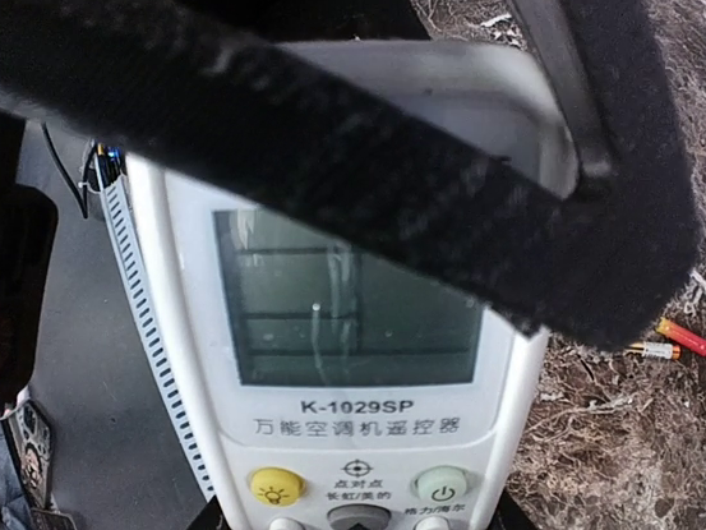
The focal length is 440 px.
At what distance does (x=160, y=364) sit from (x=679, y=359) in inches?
17.48

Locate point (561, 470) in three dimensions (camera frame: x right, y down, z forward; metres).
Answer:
(0.146, 0.144, 0.260)

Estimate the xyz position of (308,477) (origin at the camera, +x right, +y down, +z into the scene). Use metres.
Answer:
(-0.007, 0.032, 0.060)

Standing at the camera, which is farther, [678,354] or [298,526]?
[678,354]

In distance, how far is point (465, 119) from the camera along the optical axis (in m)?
0.040

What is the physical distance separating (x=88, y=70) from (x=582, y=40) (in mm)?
41

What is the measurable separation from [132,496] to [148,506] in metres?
0.028

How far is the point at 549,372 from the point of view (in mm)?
271

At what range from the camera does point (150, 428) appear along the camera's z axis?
39.7 cm

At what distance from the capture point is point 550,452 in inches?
10.41

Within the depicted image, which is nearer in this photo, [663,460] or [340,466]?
[340,466]

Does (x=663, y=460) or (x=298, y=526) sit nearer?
(x=298, y=526)

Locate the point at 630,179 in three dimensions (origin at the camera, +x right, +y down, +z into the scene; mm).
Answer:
(27, -8, 36)

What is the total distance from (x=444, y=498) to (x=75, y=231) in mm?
551

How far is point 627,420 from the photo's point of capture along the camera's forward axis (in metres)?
0.246

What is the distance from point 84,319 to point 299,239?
1.685 ft

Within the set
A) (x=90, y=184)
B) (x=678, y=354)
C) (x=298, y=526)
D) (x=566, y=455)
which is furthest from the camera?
(x=90, y=184)

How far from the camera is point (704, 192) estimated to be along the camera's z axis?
0.237 meters

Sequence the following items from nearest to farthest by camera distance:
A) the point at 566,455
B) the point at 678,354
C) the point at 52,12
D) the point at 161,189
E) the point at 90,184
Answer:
the point at 52,12, the point at 161,189, the point at 678,354, the point at 566,455, the point at 90,184

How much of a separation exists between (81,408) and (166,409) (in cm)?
16.3

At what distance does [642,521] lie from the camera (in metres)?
0.231

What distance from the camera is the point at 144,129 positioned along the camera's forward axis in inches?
1.14

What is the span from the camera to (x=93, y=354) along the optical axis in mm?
438
